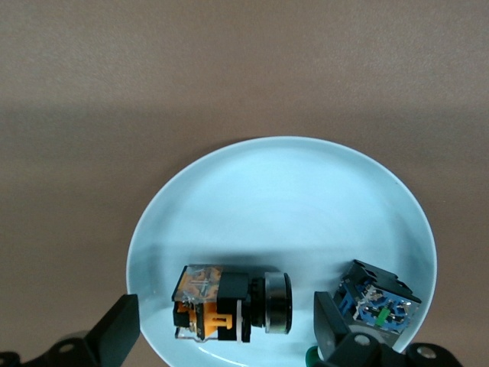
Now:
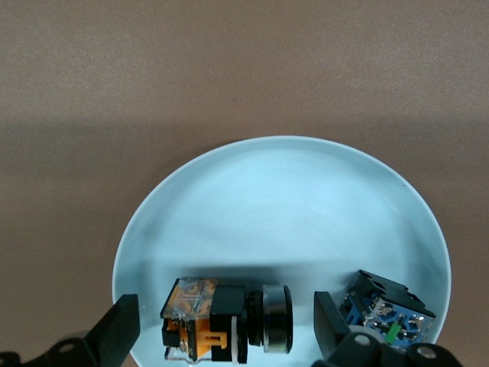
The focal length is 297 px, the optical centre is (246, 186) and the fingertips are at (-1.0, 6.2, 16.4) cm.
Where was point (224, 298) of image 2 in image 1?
[229, 284]
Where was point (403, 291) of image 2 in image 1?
[393, 279]
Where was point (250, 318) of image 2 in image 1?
[254, 302]
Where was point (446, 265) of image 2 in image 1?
[433, 256]
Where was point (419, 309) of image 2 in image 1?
[406, 295]
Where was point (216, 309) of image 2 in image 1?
[222, 293]
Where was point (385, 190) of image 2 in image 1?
[379, 187]
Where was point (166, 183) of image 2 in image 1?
[177, 178]
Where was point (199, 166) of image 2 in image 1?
[208, 163]
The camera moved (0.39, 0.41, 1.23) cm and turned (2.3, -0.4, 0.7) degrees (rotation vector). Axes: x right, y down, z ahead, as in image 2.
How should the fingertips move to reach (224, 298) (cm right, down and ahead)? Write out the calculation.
Match in image 1: (229, 284)
Lens distortion: small
Corrected for the turn = (229, 284) rotated by (-2.3, 0.4, -0.7) degrees = (232, 298)
Shift in x = 232 - 224 = 8 px, too small to triangulate
Depth ≈ 15.6 cm
Right of the camera = (x - centre x) × depth / focal length = (224 - 246) × 15.6 / 297 = -1.2 cm
Down from the camera = (y - centre y) × depth / focal length = (298 - 186) × 15.6 / 297 = 5.9 cm
From the fingertips = (right, down, depth) - fingertips = (-1.2, 5.9, 15.6) - (-1.0, 6.2, 16.4) = (-0.2, -0.3, -0.8) cm
Between the fingers? yes
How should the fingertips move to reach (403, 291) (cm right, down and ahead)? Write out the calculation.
Match in image 1: (393, 279)
Lens distortion: small
Corrected for the turn = (393, 279) rotated by (-2.3, 0.4, -0.7) degrees = (399, 291)
Shift in x = 399 - 403 = -4 px, too small to triangulate
Depth ≈ 16.7 cm
Right of the camera = (x - centre x) × depth / focal length = (403 - 246) × 16.7 / 297 = 8.8 cm
Down from the camera = (y - centre y) × depth / focal length = (291 - 186) × 16.7 / 297 = 5.9 cm
From the fingertips = (right, down, depth) - fingertips = (8.8, 5.9, 16.7) - (-1.0, 6.2, 16.4) = (9.8, -0.3, 0.3) cm
Between the fingers? no
